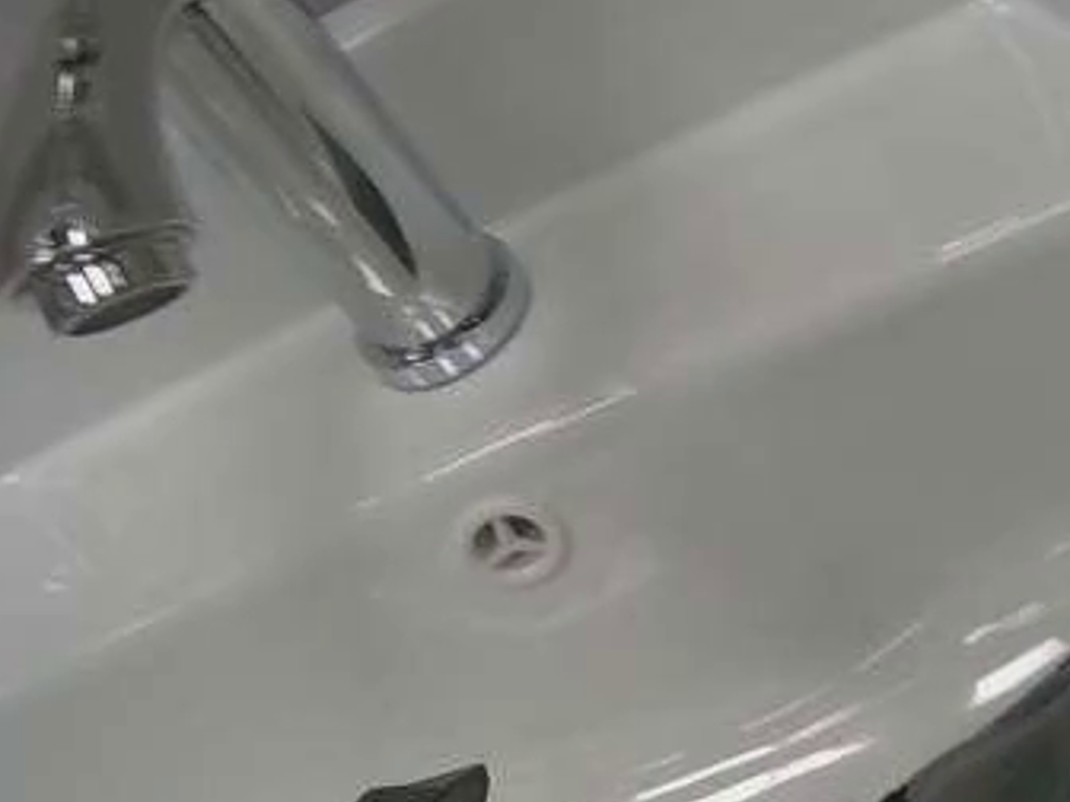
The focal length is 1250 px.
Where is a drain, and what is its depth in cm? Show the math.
Pixel: (517, 542)
Edges: (463, 544), (565, 544)
Apparent size = 565 - 463 = 102 px
Actual size ≈ 2.7 cm
Depth = focal length · actual size / apparent size = 1250 · 2.7 / 102 = 33.1 cm
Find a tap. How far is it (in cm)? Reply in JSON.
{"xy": [176, 20], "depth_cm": 25.1}
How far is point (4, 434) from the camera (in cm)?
39.6
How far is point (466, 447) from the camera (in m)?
0.333
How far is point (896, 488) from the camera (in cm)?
32.2
